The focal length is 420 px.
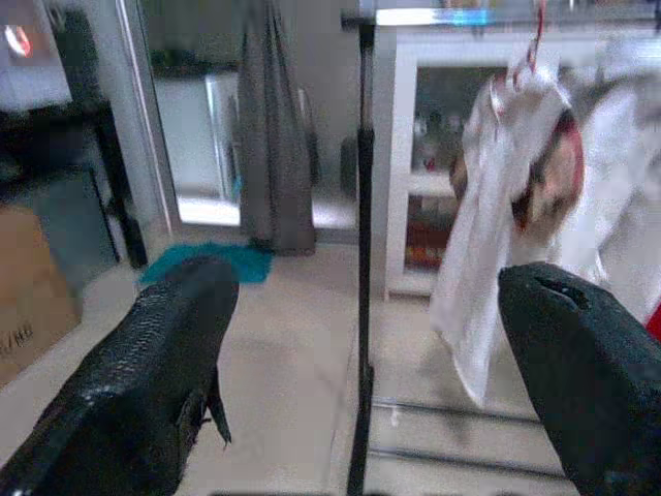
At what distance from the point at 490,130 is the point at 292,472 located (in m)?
0.797

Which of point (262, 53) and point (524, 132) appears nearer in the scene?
point (524, 132)

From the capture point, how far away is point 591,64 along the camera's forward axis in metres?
0.609

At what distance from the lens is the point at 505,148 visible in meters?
0.652

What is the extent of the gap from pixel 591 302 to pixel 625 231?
26.08 inches

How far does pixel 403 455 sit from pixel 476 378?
0.337 meters

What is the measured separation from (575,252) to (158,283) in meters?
0.658

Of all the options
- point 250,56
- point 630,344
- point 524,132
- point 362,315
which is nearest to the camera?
point 630,344

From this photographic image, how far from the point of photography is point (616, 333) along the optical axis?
68mm

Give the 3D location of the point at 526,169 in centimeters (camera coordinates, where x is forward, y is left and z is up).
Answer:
(55.9, -25.6, 10.3)

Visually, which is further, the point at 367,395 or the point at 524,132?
the point at 367,395

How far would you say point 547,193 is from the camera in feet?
1.689

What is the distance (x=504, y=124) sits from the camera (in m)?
0.661

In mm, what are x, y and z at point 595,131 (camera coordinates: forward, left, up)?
(605, -378, 167)

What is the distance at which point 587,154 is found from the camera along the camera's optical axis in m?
0.608

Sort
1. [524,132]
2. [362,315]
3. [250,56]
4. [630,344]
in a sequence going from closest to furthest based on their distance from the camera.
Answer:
[630,344] < [524,132] < [362,315] < [250,56]

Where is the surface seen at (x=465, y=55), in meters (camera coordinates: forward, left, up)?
(1.064, -0.332, 0.488)

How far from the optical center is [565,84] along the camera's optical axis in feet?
2.112

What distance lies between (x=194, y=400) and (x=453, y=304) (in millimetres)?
784

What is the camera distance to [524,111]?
0.599 m

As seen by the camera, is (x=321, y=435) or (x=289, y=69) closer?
(x=321, y=435)

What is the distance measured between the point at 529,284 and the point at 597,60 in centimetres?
67.3

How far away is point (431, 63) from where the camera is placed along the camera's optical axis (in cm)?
109.0
